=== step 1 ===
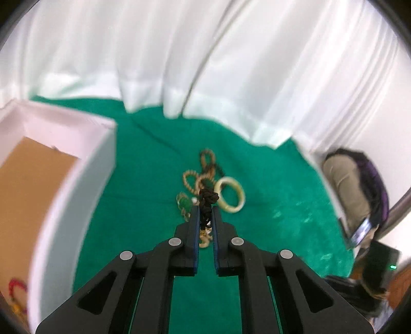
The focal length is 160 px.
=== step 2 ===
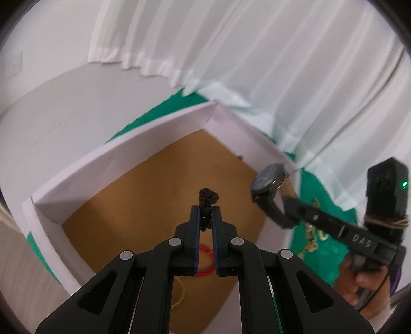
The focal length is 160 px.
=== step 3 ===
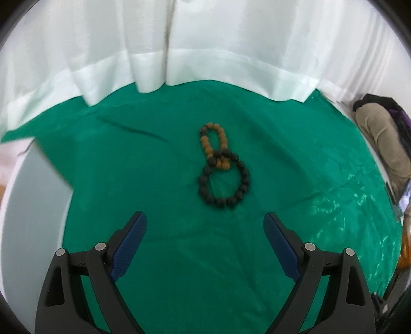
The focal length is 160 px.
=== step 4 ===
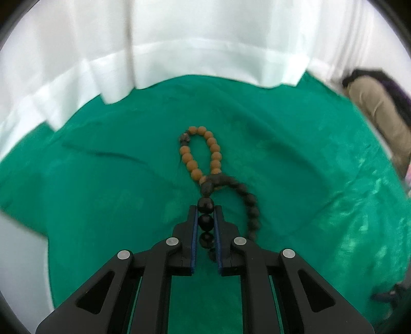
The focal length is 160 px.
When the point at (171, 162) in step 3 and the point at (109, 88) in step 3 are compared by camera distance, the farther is the point at (109, 88) in step 3.
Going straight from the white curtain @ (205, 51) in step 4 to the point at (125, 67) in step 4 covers 16.3 cm.
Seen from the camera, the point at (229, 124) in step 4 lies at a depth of 20.4 cm.
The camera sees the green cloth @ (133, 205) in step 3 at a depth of 16.5 cm.
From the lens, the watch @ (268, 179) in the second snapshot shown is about 12.5 cm away.
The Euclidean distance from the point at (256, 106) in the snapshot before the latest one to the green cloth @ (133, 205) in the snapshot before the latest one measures 30.4 cm.
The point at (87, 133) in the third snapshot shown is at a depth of 21.5 cm.
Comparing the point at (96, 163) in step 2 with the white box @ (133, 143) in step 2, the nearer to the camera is the point at (96, 163) in step 2.
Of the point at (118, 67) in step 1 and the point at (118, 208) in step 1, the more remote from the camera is the point at (118, 67) in step 1.
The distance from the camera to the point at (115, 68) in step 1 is 35.1 cm.
